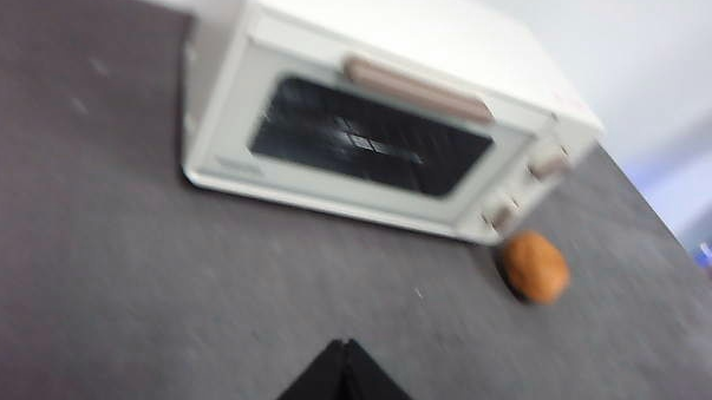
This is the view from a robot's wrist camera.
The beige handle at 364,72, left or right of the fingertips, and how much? Around 0.015 meters to the right.
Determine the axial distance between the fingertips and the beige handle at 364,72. 0.317 meters.
